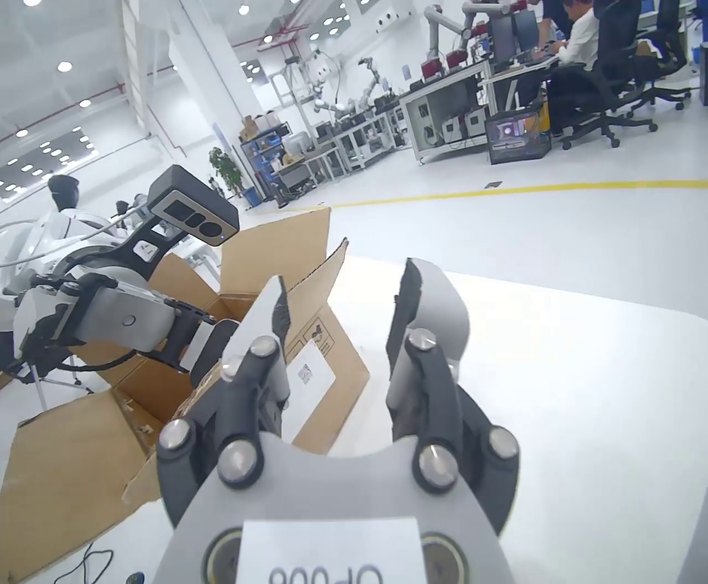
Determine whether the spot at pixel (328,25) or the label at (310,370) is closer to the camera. the label at (310,370)
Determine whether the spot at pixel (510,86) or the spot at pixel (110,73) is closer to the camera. the spot at pixel (510,86)
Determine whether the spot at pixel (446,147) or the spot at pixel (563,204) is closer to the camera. the spot at pixel (563,204)
